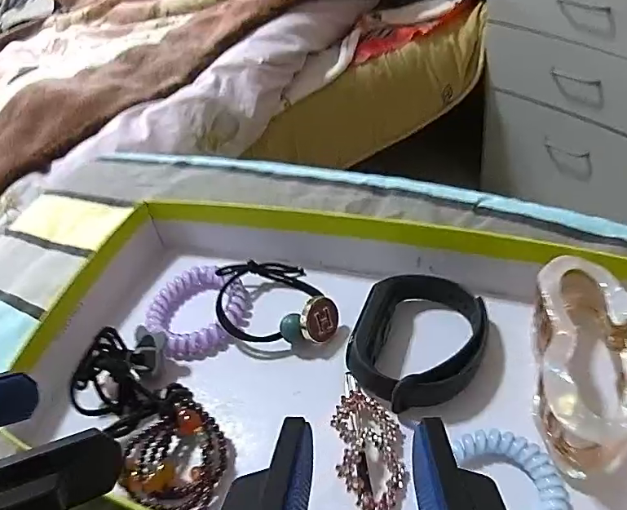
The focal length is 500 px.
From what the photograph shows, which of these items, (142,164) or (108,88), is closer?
(142,164)

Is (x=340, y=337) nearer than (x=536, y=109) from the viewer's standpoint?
Yes

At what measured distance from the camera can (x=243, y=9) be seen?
31.10 inches

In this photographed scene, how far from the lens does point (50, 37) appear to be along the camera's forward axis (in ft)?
4.27

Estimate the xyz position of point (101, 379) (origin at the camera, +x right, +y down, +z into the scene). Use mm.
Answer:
(-100, 55, 214)

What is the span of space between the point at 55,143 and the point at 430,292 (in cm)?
55.0

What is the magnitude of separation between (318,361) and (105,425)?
0.335ft

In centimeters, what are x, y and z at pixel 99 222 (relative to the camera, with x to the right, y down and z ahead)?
(-15.3, -2.6, 33.5)

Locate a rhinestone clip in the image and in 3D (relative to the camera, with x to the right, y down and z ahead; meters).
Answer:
[372, 462], at (0.021, 0.076, 0.174)

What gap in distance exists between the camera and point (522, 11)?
2.544 feet

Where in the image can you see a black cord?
[108, 373]

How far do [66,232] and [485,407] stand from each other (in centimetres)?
30.1

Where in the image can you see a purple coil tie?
(188, 321)

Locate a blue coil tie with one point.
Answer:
(531, 464)

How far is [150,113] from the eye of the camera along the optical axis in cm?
59.0

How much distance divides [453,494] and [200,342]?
0.532 feet

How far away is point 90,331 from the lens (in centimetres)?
24.4

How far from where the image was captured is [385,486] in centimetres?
16.6

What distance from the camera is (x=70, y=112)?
0.63m

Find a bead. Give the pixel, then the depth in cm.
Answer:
(294,328), 21.5 cm

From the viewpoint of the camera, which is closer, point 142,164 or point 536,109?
point 142,164

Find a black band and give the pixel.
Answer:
[418, 348]

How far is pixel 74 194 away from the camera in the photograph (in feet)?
1.23
